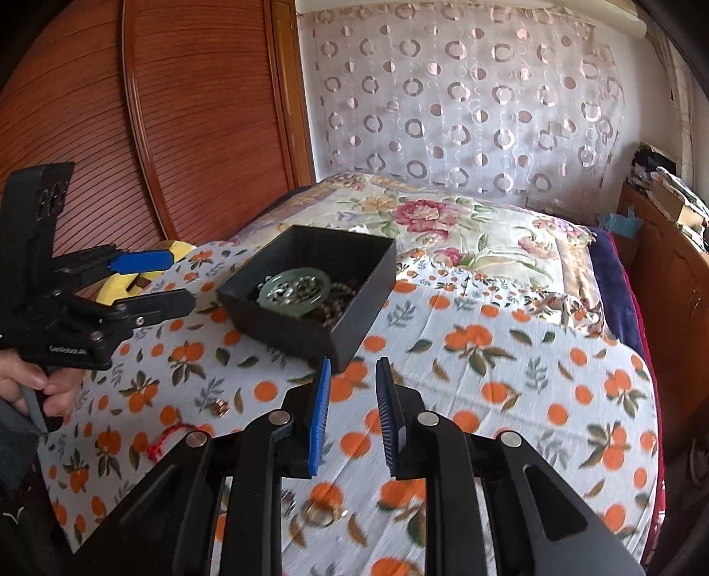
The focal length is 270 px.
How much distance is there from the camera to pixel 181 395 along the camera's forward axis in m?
0.206

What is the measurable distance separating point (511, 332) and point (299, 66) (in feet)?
7.825

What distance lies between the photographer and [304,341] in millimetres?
202

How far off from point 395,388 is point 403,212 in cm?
105.7

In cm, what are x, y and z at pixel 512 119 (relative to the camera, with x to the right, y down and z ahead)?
(104.1, -117.4, 127.5)

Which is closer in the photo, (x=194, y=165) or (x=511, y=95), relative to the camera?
(x=194, y=165)

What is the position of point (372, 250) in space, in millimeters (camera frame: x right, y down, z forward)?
(19, -49, 270)

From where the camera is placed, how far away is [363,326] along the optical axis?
0.228 meters

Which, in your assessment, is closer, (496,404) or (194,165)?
(496,404)

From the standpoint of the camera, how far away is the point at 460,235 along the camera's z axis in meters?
0.890

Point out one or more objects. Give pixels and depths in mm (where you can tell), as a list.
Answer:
- red cord bracelet [165,439]
- black box [287,332]: 205 mm
- green jade bangle [294,290]
- wooden wardrobe [154,133]: 584 mm

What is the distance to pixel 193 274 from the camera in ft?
1.185

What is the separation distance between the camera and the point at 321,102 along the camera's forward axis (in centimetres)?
177.8

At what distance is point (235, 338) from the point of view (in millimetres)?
256

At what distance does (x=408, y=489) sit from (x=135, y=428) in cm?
24.2

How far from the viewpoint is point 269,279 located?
0.284 meters

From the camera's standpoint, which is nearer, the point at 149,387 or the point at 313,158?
the point at 149,387

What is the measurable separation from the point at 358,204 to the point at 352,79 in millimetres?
1316
